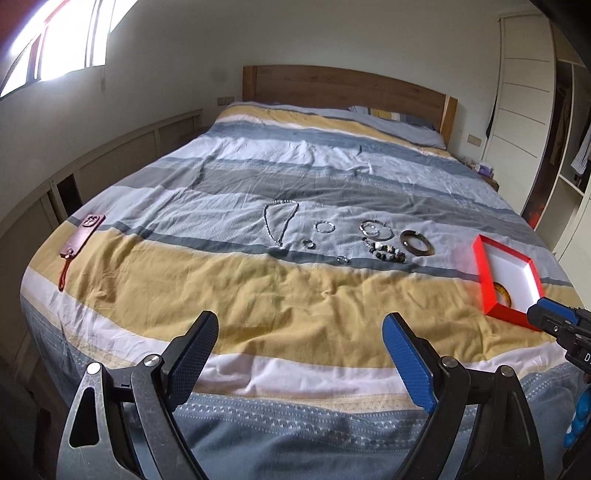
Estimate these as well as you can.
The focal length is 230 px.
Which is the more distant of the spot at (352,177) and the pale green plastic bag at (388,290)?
not visible

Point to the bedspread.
(259,288)

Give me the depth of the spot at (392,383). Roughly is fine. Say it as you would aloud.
twenty-one centimetres

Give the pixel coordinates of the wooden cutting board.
not in the image

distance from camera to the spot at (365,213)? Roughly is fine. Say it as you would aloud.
fifty centimetres

